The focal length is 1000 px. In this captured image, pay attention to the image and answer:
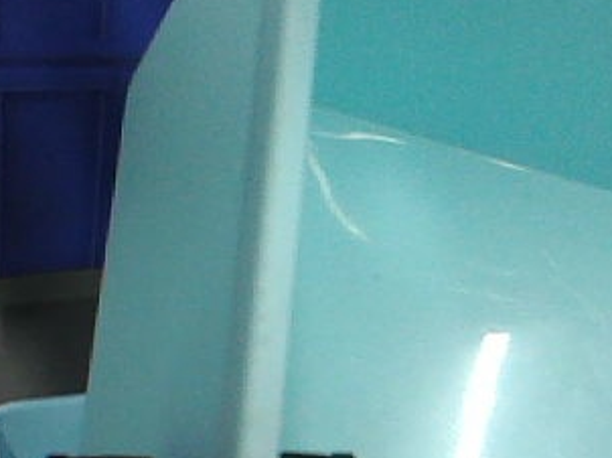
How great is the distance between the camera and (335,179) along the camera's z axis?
0.228 m

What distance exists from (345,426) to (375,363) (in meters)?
0.016

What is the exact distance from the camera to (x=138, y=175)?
0.199 meters

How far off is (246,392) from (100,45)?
55.3 cm

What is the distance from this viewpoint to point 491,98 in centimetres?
23.7

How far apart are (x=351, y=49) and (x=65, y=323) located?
486mm

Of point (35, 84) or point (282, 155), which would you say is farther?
point (35, 84)

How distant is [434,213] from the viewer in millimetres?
237

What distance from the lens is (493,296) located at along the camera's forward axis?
232 mm

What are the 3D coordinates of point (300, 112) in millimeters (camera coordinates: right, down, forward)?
(-1, -14, 120)

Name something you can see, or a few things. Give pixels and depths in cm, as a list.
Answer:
- pale bin [527,195]: 25.3 cm

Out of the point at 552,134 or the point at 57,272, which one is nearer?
the point at 552,134

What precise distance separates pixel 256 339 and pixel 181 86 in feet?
0.227

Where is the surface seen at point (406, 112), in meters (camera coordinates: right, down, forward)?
(0.023, -0.027, 0.235)

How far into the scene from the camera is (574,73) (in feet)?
0.794

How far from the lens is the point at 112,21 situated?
2.033ft

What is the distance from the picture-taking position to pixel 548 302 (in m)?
0.239

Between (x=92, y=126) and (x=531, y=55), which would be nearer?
(x=531, y=55)
